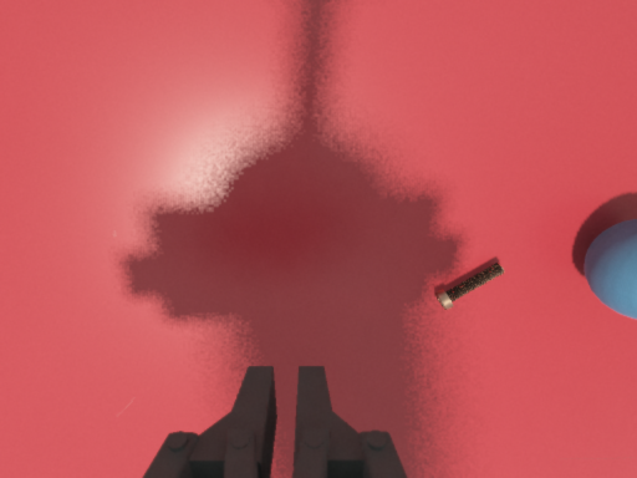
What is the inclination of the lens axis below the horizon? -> 68°
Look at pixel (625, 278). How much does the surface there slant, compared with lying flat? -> 64°
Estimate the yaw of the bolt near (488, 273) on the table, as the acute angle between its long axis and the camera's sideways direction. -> 31°
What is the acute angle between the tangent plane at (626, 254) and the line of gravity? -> 15°
